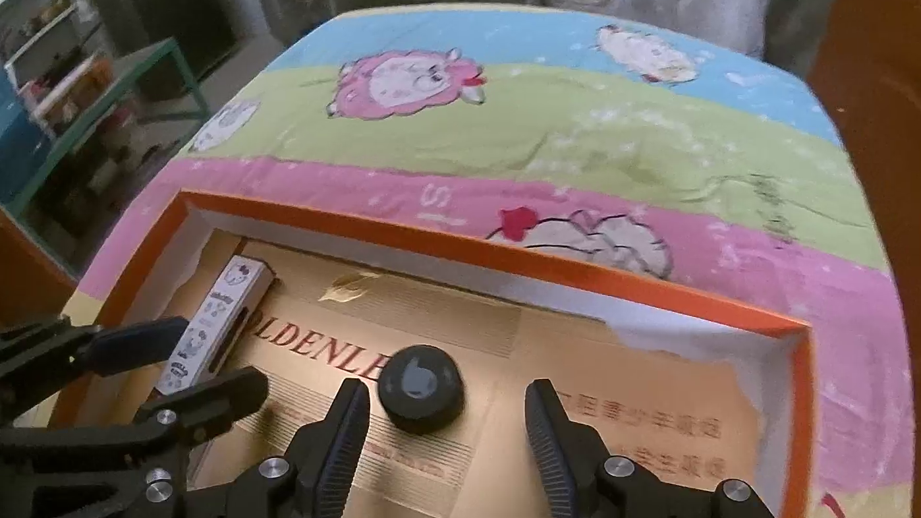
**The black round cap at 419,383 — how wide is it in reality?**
Approx. 2.8 centimeters

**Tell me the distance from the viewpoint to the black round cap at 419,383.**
Approx. 13.1 centimeters

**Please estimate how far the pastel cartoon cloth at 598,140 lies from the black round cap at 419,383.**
Approx. 16.8 centimeters

